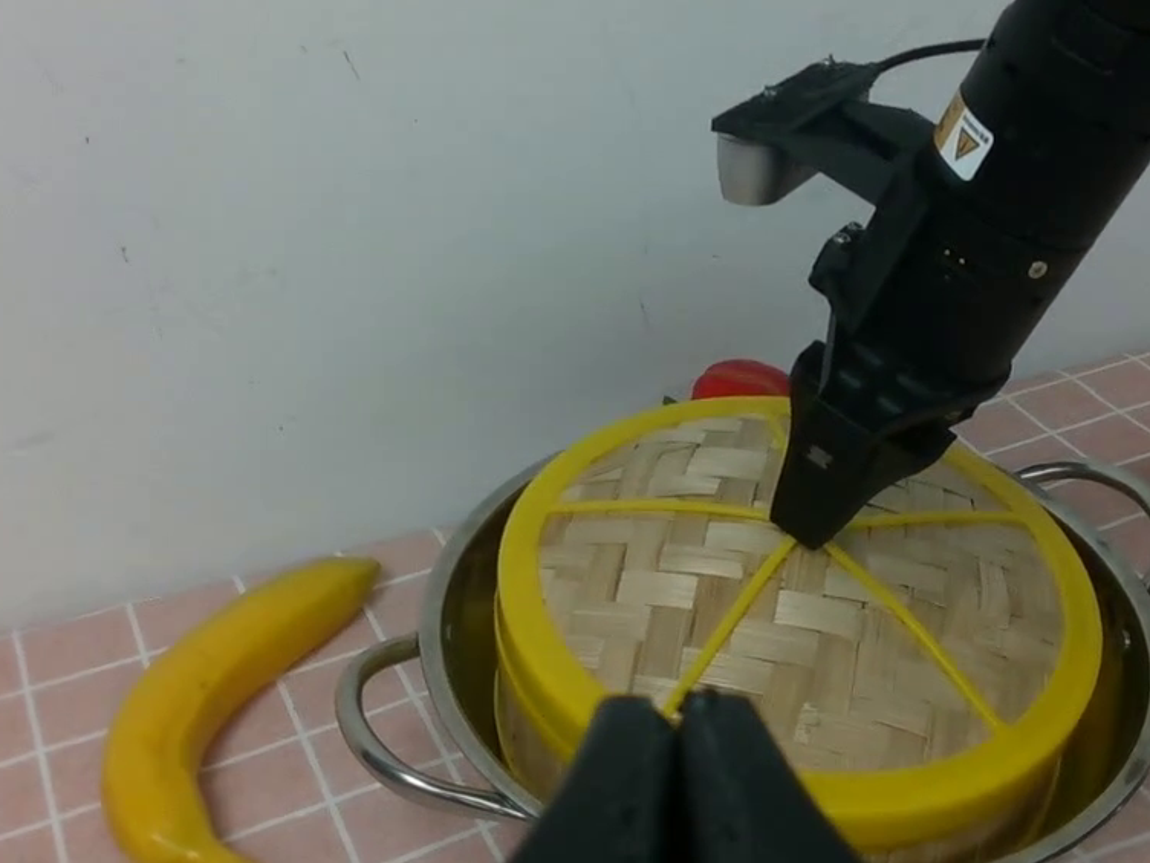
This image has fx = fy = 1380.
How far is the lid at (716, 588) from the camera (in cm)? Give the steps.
Physical size ~ 21.1 cm
Edges: (507, 526), (1086, 700)
Size in the image = sqrt((1086 - 507)**2 + (700 - 526)**2) = 605 px
Distance from the camera = focal length * physical size / size in the image = 1380 * 21.1 / 605 = 48.1 cm
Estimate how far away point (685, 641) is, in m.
0.461
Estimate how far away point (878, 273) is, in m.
0.404
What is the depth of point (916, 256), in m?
0.393
